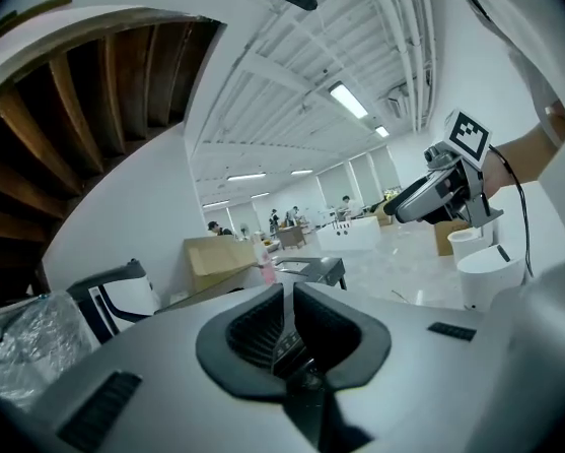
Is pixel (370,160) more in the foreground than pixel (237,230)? Yes.
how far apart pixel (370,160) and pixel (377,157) Around 0.25 m.
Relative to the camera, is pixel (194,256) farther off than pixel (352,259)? No.
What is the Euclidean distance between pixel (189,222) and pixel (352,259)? Around 3.00 m.
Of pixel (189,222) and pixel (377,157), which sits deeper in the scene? Pixel (377,157).
